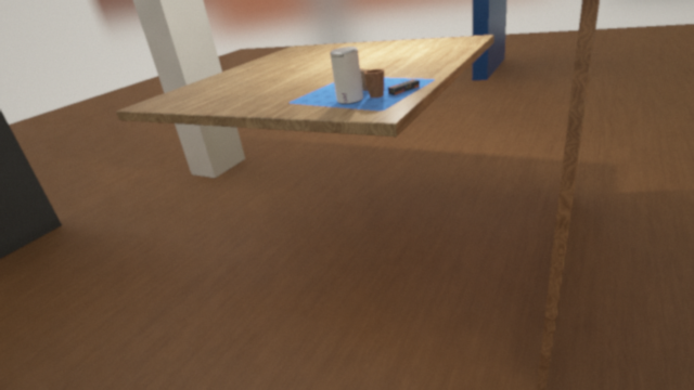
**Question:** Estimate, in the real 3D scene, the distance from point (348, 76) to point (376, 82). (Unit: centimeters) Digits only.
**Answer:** 7.3

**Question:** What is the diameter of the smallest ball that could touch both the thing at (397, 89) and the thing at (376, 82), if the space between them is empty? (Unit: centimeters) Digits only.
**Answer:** 0.9

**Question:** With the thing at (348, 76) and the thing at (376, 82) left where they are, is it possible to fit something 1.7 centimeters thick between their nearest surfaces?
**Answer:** No

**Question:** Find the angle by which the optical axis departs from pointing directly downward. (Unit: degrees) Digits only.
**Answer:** 62

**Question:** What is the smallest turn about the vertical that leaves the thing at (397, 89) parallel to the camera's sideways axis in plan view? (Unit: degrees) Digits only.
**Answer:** 35

